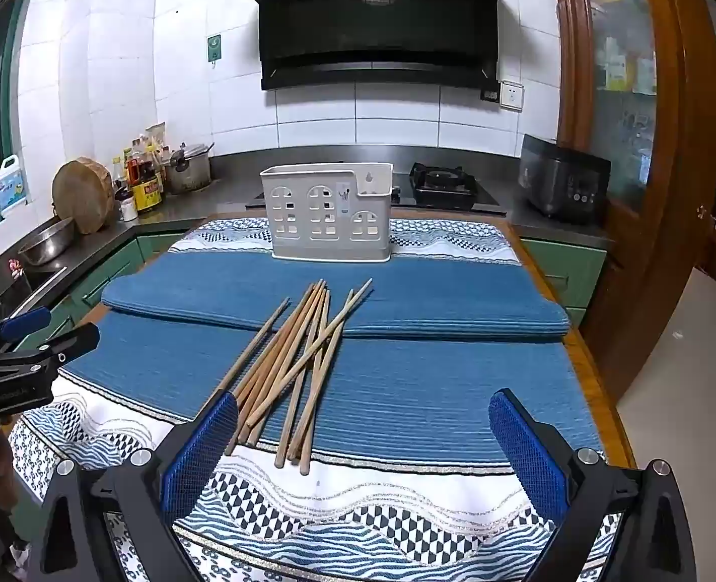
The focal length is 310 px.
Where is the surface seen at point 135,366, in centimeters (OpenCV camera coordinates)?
(-27.2, 8.8, 30.0)

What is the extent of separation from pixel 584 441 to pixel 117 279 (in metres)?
0.68

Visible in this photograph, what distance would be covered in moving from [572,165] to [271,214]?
79.2cm

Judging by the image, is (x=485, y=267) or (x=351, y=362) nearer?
(x=351, y=362)

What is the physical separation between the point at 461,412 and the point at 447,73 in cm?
114.8

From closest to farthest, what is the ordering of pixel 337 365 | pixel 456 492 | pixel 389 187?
1. pixel 456 492
2. pixel 337 365
3. pixel 389 187

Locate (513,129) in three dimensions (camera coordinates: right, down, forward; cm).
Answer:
(62.6, -66.5, 102.2)

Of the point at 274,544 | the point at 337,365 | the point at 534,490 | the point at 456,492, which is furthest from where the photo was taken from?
the point at 337,365

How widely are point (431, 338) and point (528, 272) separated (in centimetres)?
23.4

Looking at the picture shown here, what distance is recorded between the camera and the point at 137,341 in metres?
0.34

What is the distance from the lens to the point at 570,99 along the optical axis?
83.9 centimetres

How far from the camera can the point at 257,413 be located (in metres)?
0.24

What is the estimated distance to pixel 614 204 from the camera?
69.7 cm

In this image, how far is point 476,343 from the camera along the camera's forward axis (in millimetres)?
326

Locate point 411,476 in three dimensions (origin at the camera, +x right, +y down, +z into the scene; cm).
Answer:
(4.1, 14.1, 20.3)

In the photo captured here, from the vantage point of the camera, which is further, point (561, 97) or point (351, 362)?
point (561, 97)

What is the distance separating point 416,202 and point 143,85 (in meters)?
1.38

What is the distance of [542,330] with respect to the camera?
0.31 meters

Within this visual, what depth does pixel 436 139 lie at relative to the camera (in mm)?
1106

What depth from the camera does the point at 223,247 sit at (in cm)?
54.9

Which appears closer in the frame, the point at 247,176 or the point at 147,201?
the point at 147,201

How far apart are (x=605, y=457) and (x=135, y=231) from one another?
126.1 centimetres

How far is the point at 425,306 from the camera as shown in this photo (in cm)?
37.1
